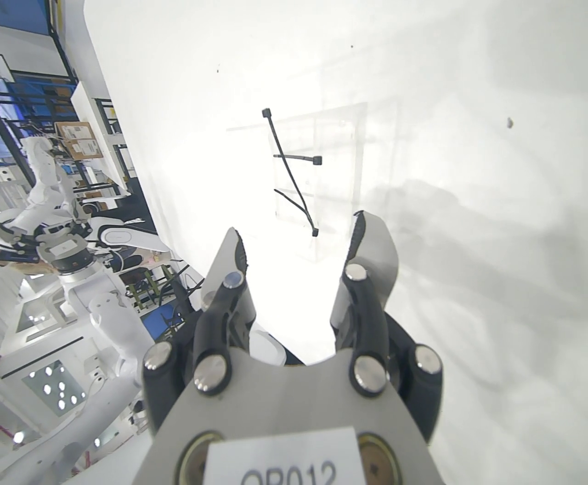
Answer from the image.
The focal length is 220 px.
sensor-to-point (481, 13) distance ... 9 cm.
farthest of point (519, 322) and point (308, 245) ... Point (308, 245).
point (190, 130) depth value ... 29 cm.
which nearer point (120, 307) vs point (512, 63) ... Point (512, 63).
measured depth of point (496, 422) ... 13 cm.
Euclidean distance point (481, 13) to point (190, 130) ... 32 cm.
